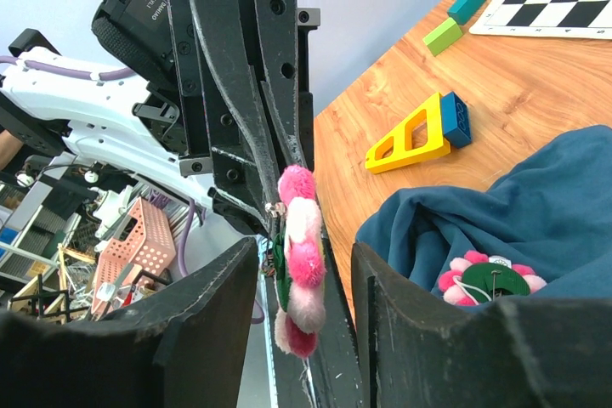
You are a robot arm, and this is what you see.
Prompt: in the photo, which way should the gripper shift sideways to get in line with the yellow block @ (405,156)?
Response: Right.

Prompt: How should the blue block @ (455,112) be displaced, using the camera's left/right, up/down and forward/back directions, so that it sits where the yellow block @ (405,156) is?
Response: Left 51mm, down 48mm and forward 33mm.

